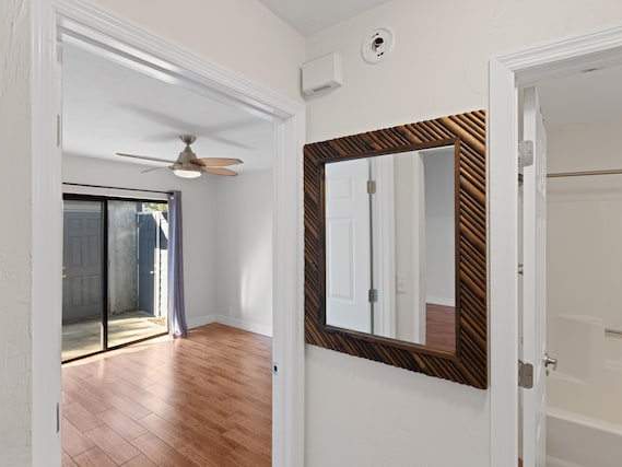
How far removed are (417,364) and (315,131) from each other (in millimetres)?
1073

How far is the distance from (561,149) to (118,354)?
5.28 meters

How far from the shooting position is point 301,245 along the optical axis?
1528 millimetres

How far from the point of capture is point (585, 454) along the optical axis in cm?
196

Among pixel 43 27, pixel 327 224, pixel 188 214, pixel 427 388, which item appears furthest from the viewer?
pixel 188 214

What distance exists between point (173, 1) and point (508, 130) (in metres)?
1.13

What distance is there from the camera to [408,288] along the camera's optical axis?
4.33 feet

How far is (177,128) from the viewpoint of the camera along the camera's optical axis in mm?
2995

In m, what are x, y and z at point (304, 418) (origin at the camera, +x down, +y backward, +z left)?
(0.87, -1.56, 0.03)

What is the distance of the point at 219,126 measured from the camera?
291 centimetres

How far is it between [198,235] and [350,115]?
4.50 m

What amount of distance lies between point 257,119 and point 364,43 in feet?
5.07

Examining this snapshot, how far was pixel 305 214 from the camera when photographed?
1515mm

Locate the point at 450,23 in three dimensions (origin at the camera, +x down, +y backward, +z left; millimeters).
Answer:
(-744, -1148, -497)

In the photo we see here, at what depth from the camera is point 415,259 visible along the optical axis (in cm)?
129

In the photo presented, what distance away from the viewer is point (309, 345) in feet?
5.09

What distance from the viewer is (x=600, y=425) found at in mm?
1922

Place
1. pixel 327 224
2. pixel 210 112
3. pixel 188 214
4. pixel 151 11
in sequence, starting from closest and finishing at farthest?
pixel 151 11, pixel 327 224, pixel 210 112, pixel 188 214

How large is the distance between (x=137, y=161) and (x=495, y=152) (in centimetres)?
439

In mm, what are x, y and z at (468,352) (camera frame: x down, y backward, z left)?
(408, -1106, -540)

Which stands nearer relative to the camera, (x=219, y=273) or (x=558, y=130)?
(x=558, y=130)

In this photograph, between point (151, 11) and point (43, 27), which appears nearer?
point (43, 27)
